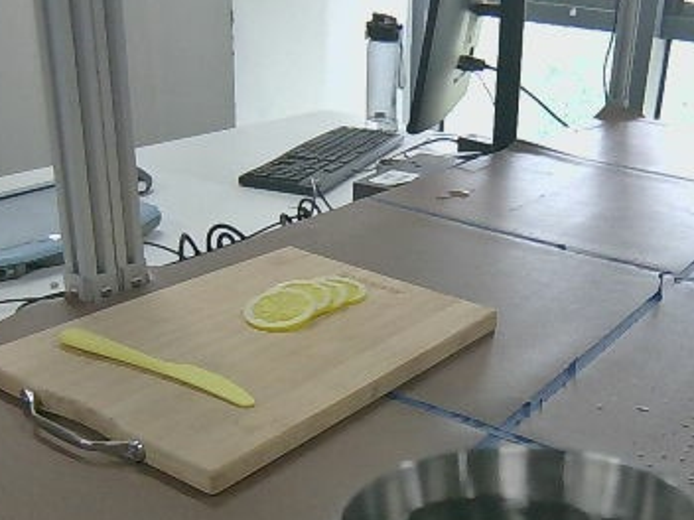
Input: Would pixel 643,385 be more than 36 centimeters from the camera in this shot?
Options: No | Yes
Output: Yes
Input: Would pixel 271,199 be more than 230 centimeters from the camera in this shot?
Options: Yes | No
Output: No
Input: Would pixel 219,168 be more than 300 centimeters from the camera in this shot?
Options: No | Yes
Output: No
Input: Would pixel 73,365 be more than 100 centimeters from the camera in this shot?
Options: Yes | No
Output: No
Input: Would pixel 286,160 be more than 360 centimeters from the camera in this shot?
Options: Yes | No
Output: No
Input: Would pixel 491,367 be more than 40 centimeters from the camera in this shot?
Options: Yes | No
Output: Yes
